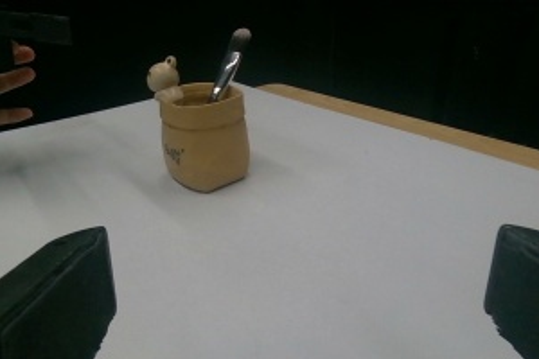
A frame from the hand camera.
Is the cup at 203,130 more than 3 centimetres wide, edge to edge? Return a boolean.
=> True
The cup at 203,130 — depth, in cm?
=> Around 31.4 centimetres.
